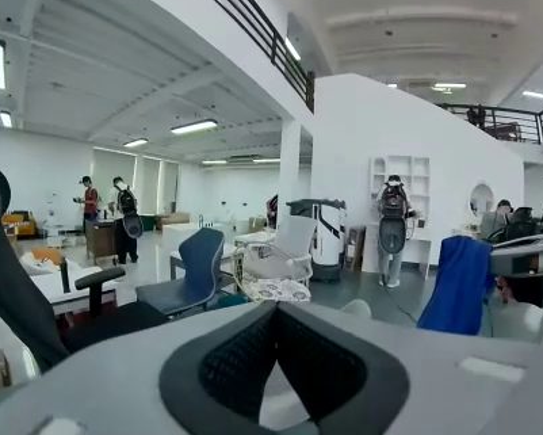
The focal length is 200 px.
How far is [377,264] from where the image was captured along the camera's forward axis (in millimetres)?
2891

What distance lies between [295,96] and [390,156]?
186.9 centimetres

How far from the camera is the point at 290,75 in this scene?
3101 millimetres

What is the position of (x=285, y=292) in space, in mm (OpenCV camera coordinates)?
(85, 474, 1263)

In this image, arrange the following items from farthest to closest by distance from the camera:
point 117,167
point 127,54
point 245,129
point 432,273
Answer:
point 117,167 > point 245,129 > point 432,273 > point 127,54

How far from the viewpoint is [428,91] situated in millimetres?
5874

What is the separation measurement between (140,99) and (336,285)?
4.151m

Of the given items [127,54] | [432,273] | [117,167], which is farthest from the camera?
[117,167]

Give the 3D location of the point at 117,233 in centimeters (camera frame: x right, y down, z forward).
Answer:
(-280.4, 33.2, 321.5)

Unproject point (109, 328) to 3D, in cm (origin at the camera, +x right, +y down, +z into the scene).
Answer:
(-67.4, 47.5, 67.1)

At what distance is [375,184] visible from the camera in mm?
3189

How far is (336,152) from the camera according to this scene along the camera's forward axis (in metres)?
3.562

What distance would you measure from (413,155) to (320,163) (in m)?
1.674

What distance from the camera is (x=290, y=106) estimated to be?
2.822 m

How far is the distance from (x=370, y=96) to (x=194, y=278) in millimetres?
4073

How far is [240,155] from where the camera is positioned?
18.369 ft

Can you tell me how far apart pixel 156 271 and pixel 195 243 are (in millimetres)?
2205

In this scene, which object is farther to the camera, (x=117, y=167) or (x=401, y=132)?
(x=117, y=167)

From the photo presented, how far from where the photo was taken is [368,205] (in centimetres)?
328.9

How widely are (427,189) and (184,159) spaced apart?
5920 millimetres

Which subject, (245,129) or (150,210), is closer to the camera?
(245,129)

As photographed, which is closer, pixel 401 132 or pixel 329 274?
pixel 329 274

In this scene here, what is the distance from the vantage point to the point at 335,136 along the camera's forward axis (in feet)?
11.717
